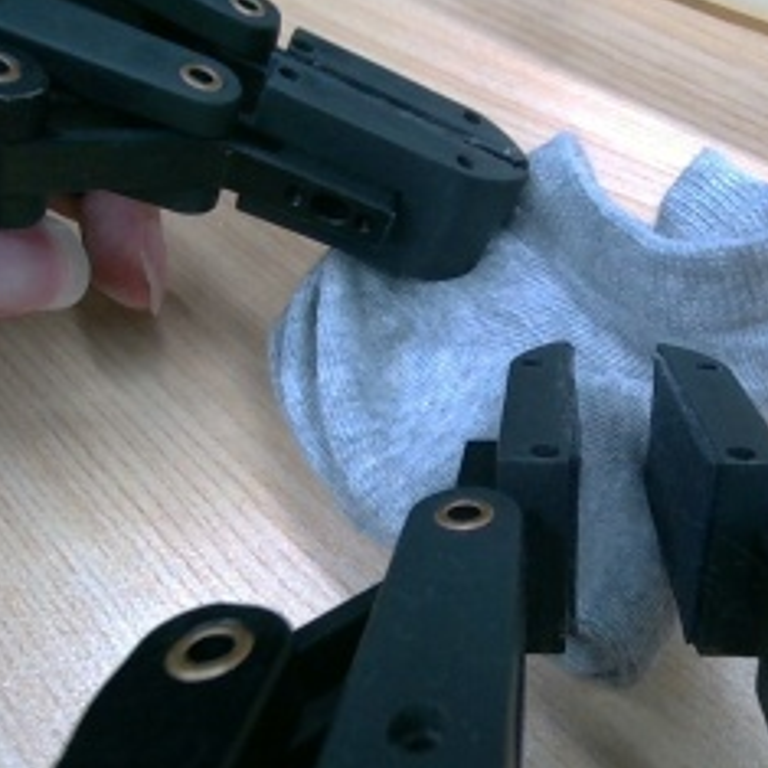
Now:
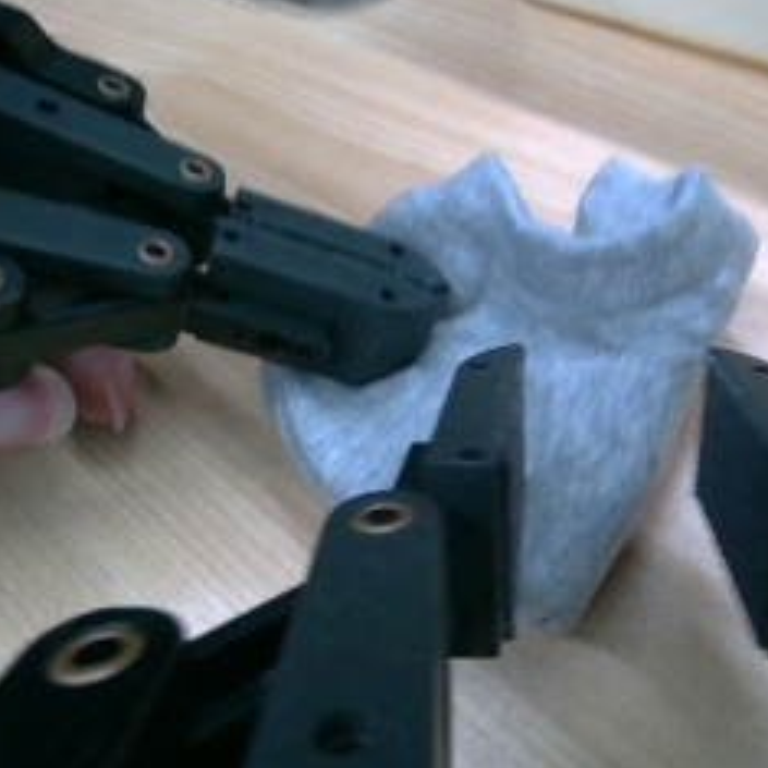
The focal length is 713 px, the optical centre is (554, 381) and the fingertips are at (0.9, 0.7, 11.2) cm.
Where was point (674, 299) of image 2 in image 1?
[762, 325]
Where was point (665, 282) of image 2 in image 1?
[754, 306]
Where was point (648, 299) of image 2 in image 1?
[732, 321]
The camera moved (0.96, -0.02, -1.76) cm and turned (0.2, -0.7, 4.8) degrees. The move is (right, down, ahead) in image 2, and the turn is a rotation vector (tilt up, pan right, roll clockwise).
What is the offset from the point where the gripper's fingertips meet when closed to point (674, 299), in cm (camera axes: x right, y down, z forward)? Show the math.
In image 1: (762, 325)
Lens distortion: small
With the camera's turn undone = (762, 325) rotated by (-0.2, 0.7, -4.8) degrees = (766, 310)
Shift in x = 766 − 674 = 92 px
Pixels from centre = 766 − 554 = 212 px
Depth = (focal length × move right − pixels from centre × move ahead) ÷ shift = (713 × 0.96 − 212 × (-1.76)) ÷ 92 = (684.48 − (-373.12)) ÷ 92 = 1057.6 ÷ 92 = 11.5 cm
Right of the camera = (x − centre x) × depth ÷ focal length = (674 − 554) × 11.5 ÷ 713 = 1.9 cm
Down from the camera = (y − centre y) × depth ÷ focal length = (299 − 381) × 11.5 ÷ 713 = -1.3 cm
Offset = (right, down, depth) − fingertips = (1.9, -1.3, 11.5) − (0.9, 0.7, 11.2) = (1.0, -2.0, 0.3) cm
Between the fingers? no
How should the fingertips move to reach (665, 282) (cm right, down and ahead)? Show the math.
In image 1: (754, 306)
Lens distortion: small
With the camera's turn undone = (754, 306) rotated by (-0.2, 0.7, -4.8) degrees = (756, 291)
Shift in x = 756 − 665 = 91 px
Pixels from centre = 756 − 554 = 202 px
Depth = (focal length × move right − pixels from centre × move ahead) ÷ shift = (713 × 0.96 − 202 × (-1.76)) ÷ 91 = (684.48 − (-355.52)) ÷ 91 = 1040 ÷ 91 = 11.4 cm
Right of the camera = (x − centre x) × depth ÷ focal length = (665 − 554) × 11.4 ÷ 713 = 1.8 cm
Down from the camera = (y − centre y) × depth ÷ focal length = (282 − 381) × 11.4 ÷ 713 = -1.6 cm
Offset = (right, down, depth) − fingertips = (1.8, -1.6, 11.4) − (0.9, 0.7, 11.2) = (0.9, -2.3, 0.2) cm
Between the fingers? no
